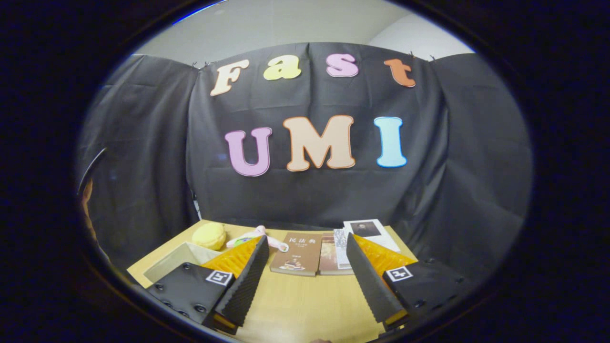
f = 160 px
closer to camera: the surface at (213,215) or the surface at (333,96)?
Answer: The surface at (333,96)
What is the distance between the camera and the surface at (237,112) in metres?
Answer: Roughly 0.841m
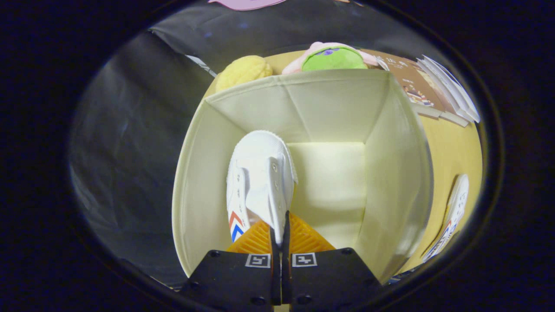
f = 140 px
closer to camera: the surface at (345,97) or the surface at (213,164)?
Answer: The surface at (345,97)
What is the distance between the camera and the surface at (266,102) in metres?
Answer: Roughly 0.145m
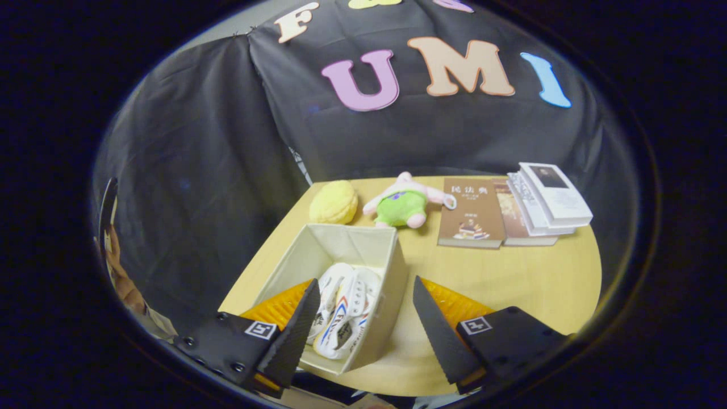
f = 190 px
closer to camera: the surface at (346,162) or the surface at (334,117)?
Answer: The surface at (334,117)
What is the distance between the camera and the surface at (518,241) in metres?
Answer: Roughly 0.338m
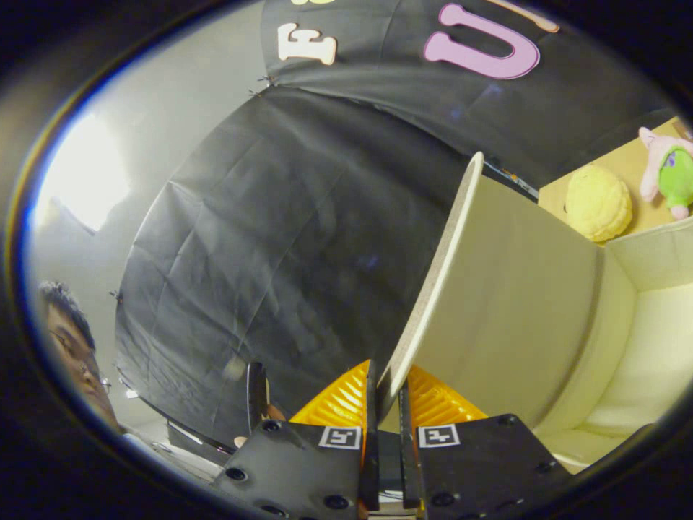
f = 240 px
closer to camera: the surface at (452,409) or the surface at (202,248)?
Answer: The surface at (452,409)
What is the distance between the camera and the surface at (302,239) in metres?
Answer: Roughly 0.700m
